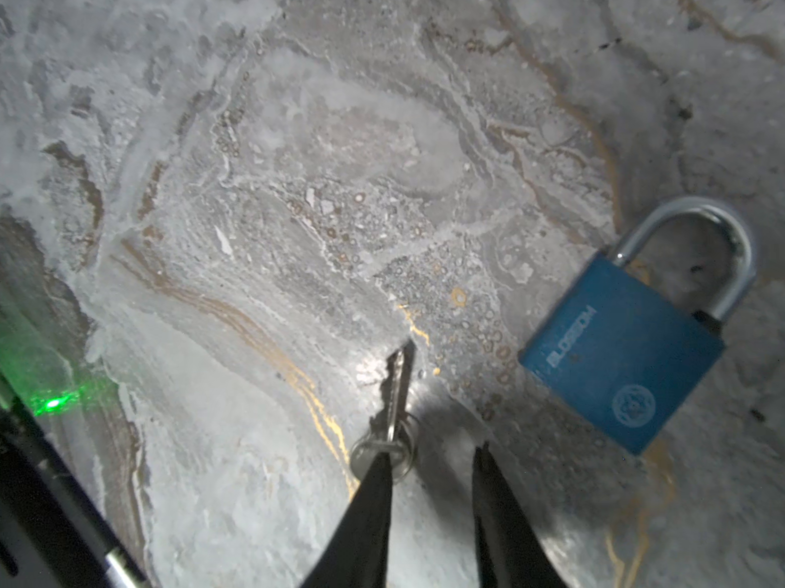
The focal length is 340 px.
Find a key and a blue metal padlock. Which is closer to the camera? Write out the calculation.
Key: pixel (391, 436), depth ≈ 10.8 cm
Blue metal padlock: pixel (621, 353), depth ≈ 8.4 cm
Comparison: 8.4 < 10.8
Closer: blue metal padlock
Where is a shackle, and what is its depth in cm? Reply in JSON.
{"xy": [707, 208], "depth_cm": 8.9}
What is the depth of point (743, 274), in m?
0.084
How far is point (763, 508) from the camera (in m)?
0.090
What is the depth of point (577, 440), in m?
0.099
